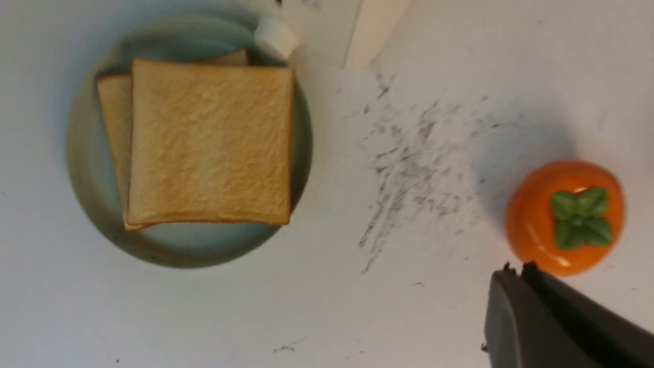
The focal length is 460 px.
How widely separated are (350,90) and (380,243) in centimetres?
13.0

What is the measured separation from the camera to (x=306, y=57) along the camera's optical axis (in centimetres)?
38.4

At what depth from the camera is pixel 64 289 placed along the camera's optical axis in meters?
0.369

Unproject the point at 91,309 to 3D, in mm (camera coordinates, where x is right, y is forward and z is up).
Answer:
(-194, 369, -93)

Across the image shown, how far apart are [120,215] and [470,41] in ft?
1.048

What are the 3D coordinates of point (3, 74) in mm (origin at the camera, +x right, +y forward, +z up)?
(-269, 374, 95)

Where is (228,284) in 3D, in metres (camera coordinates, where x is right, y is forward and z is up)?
(-0.088, 0.375, -0.074)

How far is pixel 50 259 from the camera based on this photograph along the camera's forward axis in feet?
1.214

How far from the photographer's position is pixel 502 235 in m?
0.387

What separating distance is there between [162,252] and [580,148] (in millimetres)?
354

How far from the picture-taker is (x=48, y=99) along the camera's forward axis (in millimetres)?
375

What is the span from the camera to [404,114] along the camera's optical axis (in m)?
0.388

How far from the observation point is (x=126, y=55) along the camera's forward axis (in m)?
0.369

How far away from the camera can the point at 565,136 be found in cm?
39.3

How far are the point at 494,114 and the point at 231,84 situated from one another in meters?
0.216

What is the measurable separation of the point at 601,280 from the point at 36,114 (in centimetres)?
48.3

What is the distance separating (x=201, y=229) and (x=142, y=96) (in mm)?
109

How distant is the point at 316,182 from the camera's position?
15.05 inches
